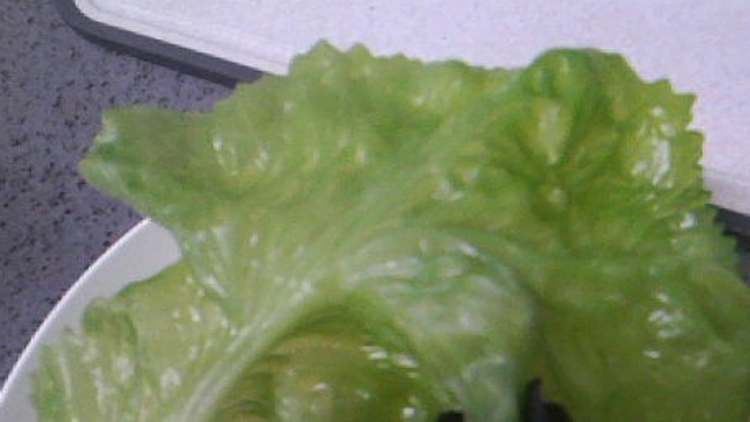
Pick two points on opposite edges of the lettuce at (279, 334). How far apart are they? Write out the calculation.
Physical size ~ 12.6 cm
Opposite edges: (35, 388), (726, 238)
Size in the image = sqrt((726 - 35)**2 + (388 - 238)**2) = 707 px
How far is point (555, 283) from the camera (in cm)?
12.8
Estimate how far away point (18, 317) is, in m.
0.240
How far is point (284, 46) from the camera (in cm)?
26.2
